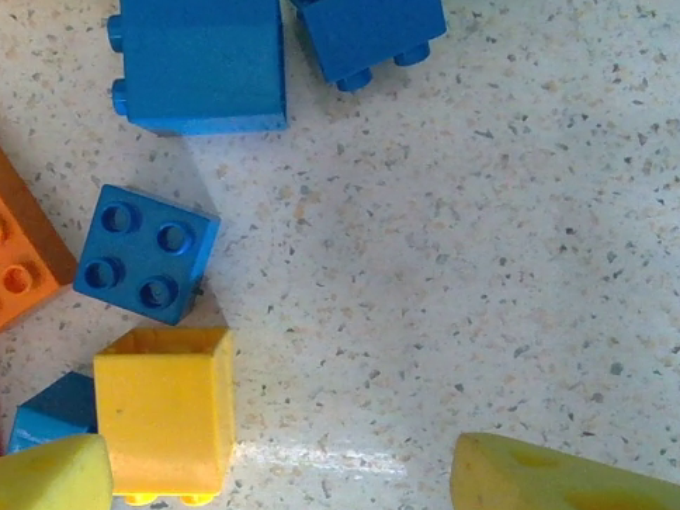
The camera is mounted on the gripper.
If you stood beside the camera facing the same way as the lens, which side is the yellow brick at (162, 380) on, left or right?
left
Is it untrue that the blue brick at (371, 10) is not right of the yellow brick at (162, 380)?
yes
